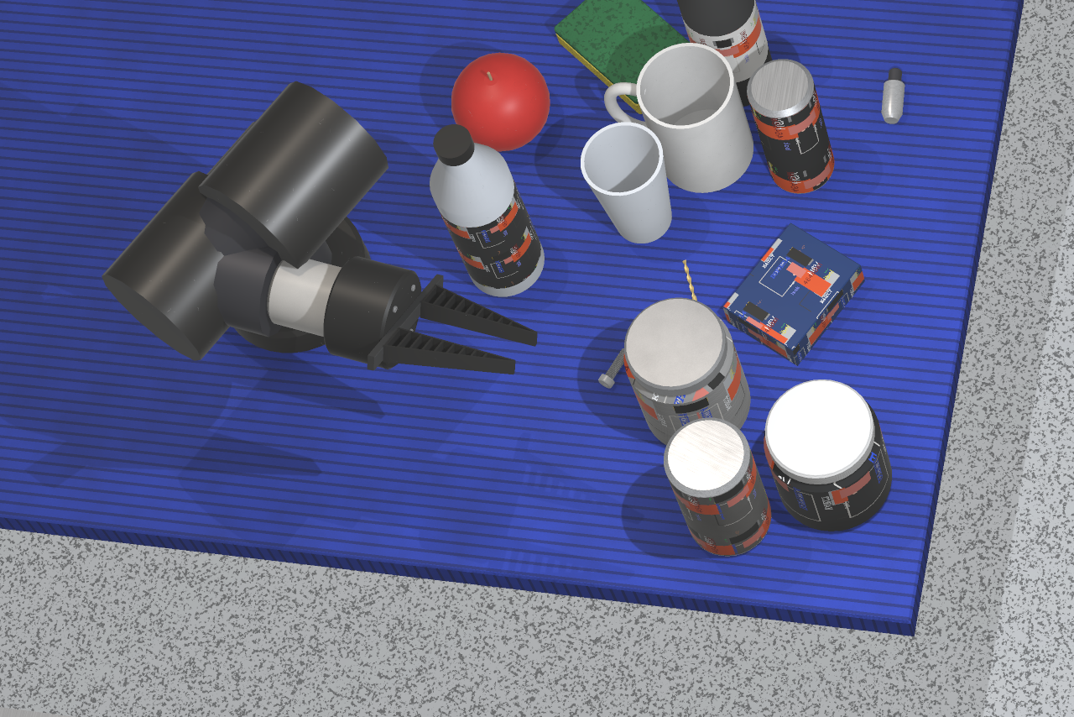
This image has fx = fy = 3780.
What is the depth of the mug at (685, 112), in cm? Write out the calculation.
Real span ≈ 12.6 cm
Endpoints: (649, 60), (734, 181)
Span in pixels = √((734 − 649)² + (181 − 60)²) = 148 px
Depth = focal length × real span ÷ span in pixels = 3780 × 12.6 ÷ 148 = 321.8 cm
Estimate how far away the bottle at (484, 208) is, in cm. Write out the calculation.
Real span ≈ 6.3 cm
Endpoints: (446, 226), (519, 192)
Span in pixels = √((519 − 446)² + (226 − 192)²) = 81 px
Depth = focal length × real span ÷ span in pixels = 3780 × 6.3 ÷ 81 = 294.0 cm
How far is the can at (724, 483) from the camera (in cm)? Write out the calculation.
Real span ≈ 6.5 cm
Endpoints: (678, 503), (757, 470)
Span in pixels = √((757 − 678)² + (503 − 470)²) = 86 px
Depth = focal length × real span ÷ span in pixels = 3780 × 6.5 ÷ 86 = 285.7 cm
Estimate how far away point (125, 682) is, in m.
3.821
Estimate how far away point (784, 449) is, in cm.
285.9
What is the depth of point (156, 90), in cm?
323.7
